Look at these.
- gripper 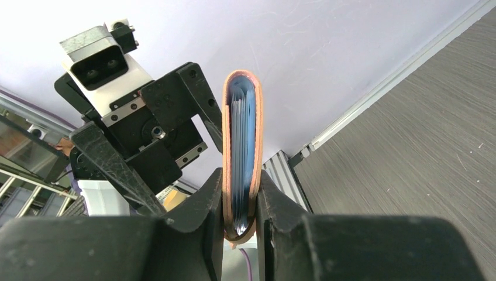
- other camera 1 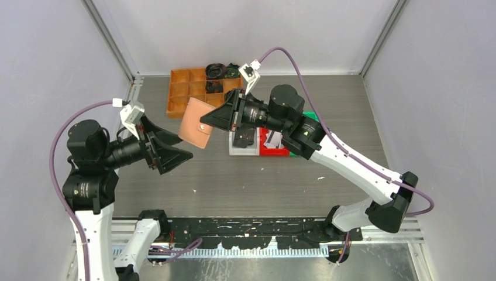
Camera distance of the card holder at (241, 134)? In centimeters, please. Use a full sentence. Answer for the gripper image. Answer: Looking through the camera, the card holder at (241, 134) is about 12.7 cm away.
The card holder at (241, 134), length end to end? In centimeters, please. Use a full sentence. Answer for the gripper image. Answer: The actual length of the card holder at (241, 134) is close to 8.9 cm.
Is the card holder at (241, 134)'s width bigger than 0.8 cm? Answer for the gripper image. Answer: Yes
